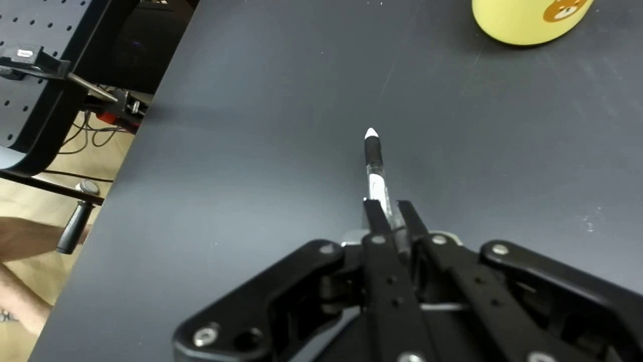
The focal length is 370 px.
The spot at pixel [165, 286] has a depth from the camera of 336 mm.
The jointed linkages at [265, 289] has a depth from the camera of 100 mm.
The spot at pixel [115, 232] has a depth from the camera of 370 mm.
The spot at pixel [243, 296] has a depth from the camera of 97 mm.
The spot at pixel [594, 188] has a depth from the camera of 259 mm.
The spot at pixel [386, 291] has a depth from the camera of 93 mm.
